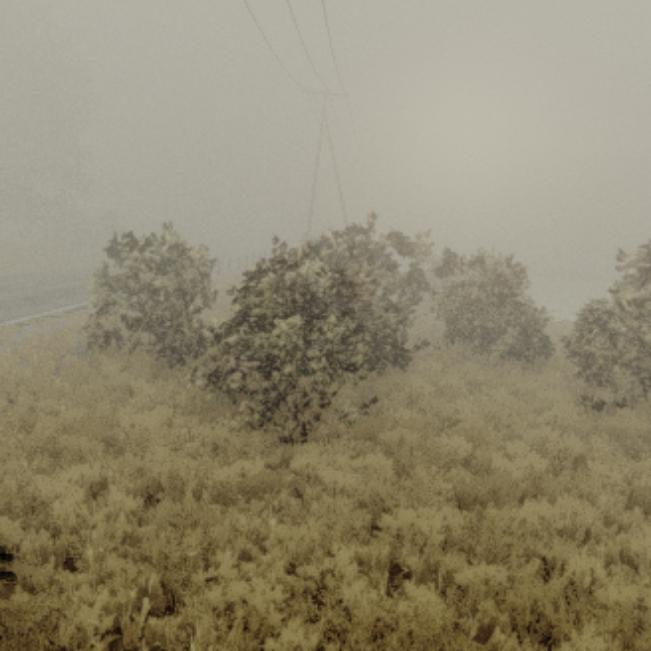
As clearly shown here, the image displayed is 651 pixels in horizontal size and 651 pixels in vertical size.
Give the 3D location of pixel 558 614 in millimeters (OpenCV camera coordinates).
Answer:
(2046, 2553, 5774)

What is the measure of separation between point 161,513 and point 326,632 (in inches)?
93.9

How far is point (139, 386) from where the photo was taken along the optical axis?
1178 centimetres

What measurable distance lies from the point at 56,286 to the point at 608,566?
23.0 meters

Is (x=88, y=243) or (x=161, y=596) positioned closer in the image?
(x=161, y=596)

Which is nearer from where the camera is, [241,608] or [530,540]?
[241,608]

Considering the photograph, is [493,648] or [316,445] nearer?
[493,648]

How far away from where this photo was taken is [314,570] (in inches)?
237

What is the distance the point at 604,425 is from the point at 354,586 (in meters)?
7.31

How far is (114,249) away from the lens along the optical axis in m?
14.3

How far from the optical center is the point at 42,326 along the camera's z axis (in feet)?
58.8

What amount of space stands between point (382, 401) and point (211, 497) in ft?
16.4

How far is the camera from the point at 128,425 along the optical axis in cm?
946

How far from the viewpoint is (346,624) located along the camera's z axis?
17.0ft

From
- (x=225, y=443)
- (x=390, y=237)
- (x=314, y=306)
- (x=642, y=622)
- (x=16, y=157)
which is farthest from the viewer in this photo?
(x=16, y=157)

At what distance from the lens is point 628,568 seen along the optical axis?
6.83 meters

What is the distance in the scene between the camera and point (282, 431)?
959 centimetres

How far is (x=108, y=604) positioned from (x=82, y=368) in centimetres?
737

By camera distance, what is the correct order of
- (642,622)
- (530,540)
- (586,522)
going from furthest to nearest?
(586,522), (530,540), (642,622)
